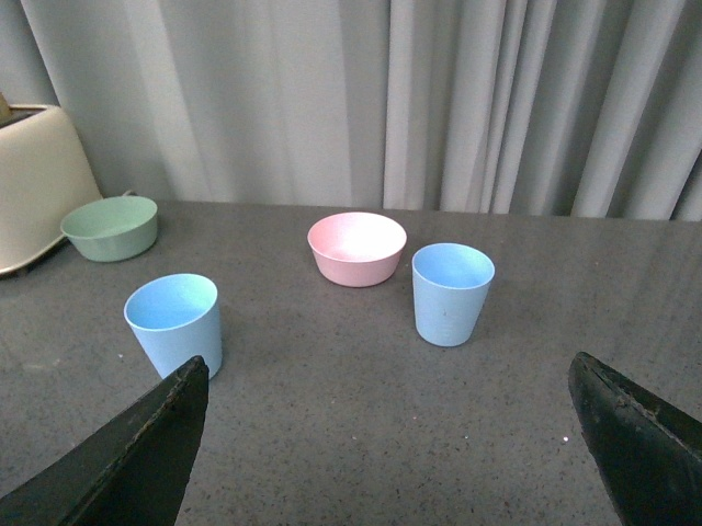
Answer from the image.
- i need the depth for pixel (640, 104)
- Its depth is about 57.2 centimeters.
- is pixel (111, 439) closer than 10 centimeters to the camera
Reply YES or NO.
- YES
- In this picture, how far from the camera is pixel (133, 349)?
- Somewhere near 44.0 centimeters.
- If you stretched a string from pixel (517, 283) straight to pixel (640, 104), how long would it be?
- Estimated: 29.8 centimeters.
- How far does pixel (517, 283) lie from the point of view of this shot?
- About 53.4 centimeters.
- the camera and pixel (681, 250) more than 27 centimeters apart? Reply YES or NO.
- YES
